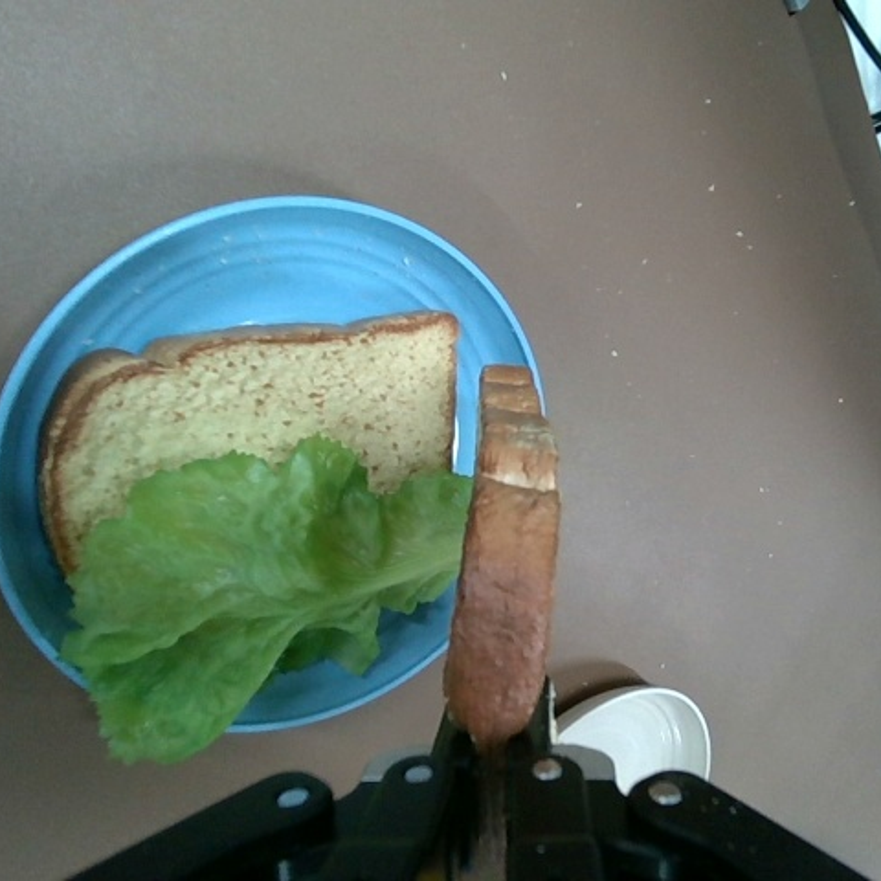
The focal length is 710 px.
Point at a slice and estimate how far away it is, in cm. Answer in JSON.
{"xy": [373, 384], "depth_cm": 26.5}
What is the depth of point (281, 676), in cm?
28.7
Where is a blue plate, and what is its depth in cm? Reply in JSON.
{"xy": [287, 257], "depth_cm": 24.8}
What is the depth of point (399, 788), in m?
0.113
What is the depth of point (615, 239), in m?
0.346
